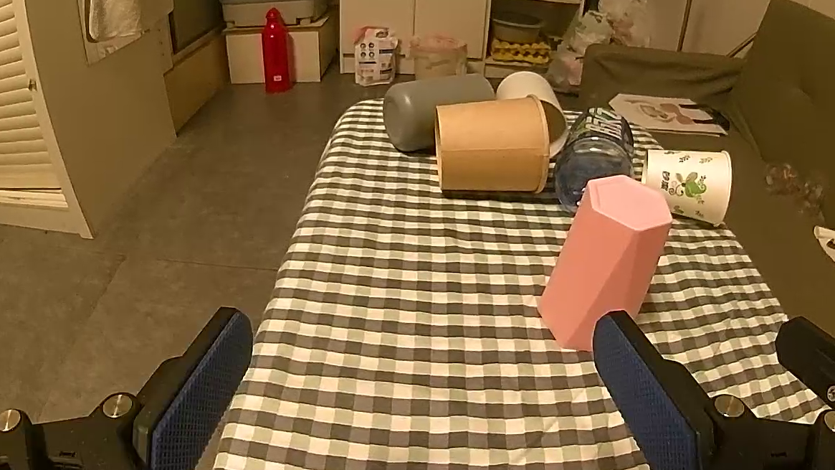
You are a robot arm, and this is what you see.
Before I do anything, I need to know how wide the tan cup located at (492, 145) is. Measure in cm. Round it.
About 9 cm across.
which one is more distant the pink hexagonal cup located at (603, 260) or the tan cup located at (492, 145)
The tan cup.
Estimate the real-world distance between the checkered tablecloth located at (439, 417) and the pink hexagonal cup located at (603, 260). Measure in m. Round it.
Around 0.12 m.
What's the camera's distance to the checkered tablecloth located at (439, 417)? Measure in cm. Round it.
About 21 cm from the camera.
